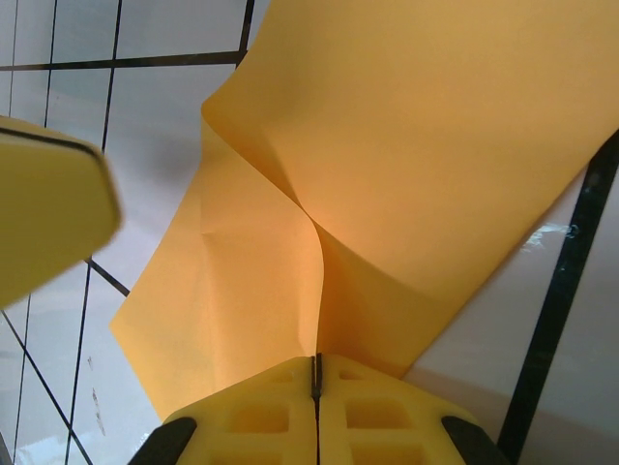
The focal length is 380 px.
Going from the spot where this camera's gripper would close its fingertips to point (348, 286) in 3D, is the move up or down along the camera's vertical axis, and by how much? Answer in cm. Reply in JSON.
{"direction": "up", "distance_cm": 2.3}

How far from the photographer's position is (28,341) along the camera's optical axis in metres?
0.274

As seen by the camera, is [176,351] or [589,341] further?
[176,351]

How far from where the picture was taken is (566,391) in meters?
0.064

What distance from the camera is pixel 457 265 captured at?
7.6cm

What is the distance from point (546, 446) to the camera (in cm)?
6.5

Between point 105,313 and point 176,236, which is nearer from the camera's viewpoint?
point 176,236

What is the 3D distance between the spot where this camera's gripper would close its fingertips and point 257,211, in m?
0.048

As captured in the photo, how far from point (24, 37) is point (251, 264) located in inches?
12.01

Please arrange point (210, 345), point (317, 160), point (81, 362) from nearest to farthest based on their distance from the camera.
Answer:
1. point (317, 160)
2. point (210, 345)
3. point (81, 362)

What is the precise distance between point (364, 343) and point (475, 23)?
2.79 inches

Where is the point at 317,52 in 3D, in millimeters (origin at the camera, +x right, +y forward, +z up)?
(2, 99, 48)

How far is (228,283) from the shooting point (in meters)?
0.119

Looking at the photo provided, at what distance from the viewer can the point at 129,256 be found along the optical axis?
0.169 metres

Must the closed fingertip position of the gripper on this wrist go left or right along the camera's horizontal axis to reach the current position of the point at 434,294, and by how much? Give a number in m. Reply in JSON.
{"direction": "right", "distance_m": 0.024}

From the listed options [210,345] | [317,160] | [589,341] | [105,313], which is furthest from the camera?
[105,313]

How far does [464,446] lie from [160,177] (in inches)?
5.44

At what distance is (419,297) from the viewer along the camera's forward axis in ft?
0.265

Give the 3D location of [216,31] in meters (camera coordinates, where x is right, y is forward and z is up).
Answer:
(-0.032, 0.129, 0.069)

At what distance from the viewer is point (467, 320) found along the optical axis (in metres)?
0.074

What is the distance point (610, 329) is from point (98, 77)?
22.7 centimetres

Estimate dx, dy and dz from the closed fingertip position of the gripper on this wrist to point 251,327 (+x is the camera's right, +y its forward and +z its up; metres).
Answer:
(-0.019, 0.020, 0.007)

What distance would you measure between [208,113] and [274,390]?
9.5 cm

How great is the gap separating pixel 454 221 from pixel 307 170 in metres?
0.041

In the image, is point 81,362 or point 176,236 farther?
point 81,362

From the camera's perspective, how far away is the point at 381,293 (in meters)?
0.086

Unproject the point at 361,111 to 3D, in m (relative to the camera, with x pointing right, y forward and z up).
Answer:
(0.012, 0.091, 0.030)
